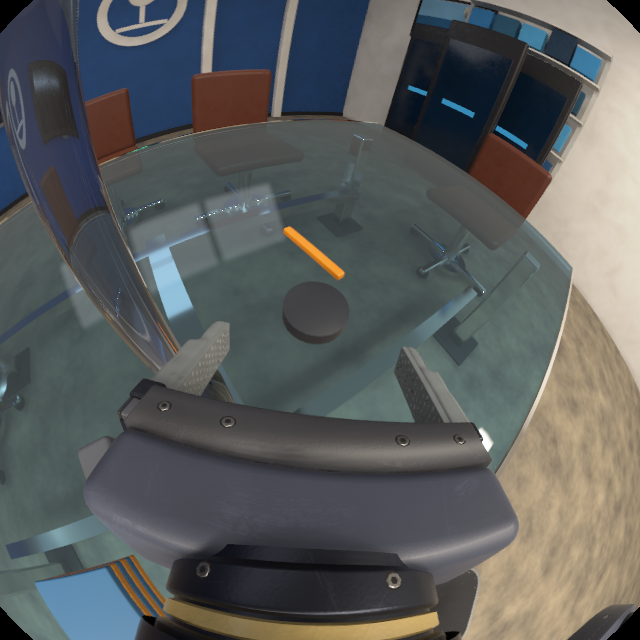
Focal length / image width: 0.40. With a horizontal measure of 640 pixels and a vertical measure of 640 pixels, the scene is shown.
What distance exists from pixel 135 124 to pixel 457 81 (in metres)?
4.307

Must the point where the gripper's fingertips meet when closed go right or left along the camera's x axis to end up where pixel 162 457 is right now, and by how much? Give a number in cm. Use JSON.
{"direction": "left", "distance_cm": 3.4}

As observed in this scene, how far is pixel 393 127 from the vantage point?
10.412ft

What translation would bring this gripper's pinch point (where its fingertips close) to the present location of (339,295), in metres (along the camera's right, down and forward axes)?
(0.036, -0.060, 0.275)

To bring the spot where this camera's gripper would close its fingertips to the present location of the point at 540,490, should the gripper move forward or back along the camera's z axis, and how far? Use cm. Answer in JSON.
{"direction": "forward", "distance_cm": 75.8}

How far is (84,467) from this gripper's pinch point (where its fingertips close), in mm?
314

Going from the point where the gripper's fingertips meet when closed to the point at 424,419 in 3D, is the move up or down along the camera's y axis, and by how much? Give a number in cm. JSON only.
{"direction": "down", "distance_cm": 3.0}

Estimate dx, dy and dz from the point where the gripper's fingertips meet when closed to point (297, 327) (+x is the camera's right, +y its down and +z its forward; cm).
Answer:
(-3.1, -0.7, 22.8)

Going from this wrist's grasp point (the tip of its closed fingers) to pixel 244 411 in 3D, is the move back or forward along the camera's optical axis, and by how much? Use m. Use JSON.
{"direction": "back", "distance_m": 0.092}

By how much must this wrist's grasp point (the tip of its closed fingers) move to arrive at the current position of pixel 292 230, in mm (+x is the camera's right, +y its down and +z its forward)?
(-51, -195, 326)

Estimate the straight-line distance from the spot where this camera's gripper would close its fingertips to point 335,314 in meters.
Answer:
0.251

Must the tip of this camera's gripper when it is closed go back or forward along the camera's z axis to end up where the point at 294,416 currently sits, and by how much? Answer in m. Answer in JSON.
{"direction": "back", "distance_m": 0.090}

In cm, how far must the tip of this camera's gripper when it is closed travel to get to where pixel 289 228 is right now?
38.9

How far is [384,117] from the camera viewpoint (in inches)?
144.89

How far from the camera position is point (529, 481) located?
0.958 m

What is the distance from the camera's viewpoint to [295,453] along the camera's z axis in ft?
0.195

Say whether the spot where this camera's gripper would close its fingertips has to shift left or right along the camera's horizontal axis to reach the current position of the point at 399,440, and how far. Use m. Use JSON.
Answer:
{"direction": "right", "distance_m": 0.027}

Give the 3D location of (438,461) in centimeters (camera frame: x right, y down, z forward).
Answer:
(3.3, 4.0, 6.0)

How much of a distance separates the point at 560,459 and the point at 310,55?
6.190 m

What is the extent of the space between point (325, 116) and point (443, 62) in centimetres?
300.2
